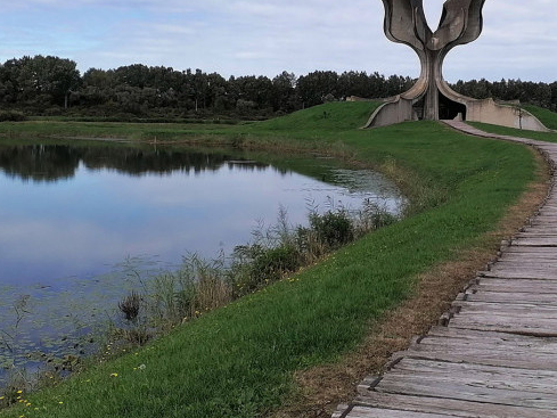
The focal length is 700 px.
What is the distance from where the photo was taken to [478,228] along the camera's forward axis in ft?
36.8

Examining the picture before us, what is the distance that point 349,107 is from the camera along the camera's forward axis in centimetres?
5343

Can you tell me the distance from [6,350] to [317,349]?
18.5 feet

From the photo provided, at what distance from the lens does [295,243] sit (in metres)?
14.7

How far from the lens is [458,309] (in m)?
6.76

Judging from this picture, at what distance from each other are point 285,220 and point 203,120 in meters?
56.8

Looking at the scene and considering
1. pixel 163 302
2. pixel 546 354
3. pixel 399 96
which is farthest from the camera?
pixel 399 96

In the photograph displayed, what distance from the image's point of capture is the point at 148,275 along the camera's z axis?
14.0m

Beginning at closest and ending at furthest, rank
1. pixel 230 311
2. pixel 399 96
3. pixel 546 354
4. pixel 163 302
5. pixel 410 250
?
pixel 546 354 < pixel 230 311 < pixel 410 250 < pixel 163 302 < pixel 399 96

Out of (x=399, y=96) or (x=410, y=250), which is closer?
(x=410, y=250)

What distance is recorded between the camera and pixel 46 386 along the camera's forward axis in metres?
8.20

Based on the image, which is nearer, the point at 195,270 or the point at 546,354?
the point at 546,354

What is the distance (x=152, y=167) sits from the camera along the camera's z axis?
114ft

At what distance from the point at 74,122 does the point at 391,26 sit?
32.9 m

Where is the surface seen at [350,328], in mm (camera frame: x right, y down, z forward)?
(683, 1110, 6620)

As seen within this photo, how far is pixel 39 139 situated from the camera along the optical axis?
54.7 metres

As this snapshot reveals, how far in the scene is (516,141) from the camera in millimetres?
29660

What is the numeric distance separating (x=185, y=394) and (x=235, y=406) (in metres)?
0.40

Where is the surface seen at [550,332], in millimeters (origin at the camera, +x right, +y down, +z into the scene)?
(2339, 1064, 5868)

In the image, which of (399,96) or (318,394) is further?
(399,96)

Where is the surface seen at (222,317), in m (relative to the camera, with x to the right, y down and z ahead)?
(-0.60, 1.20, 8.15)

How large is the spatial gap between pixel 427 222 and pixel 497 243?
2.39 meters

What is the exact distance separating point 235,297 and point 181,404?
243 inches
